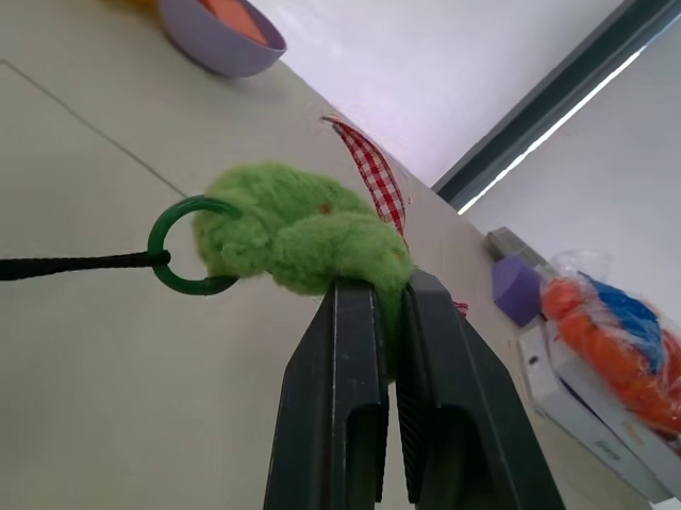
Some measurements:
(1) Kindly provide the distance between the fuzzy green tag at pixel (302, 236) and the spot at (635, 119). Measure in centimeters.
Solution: roughly 101 cm
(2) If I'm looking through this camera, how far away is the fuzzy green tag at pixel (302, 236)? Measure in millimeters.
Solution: roughly 93 mm
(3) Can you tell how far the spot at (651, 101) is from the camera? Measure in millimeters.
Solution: roughly 835 mm
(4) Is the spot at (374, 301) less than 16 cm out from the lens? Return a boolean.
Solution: true
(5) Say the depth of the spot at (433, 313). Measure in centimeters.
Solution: roughly 7 cm
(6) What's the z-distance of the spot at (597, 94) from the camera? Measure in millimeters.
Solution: roughly 846 mm
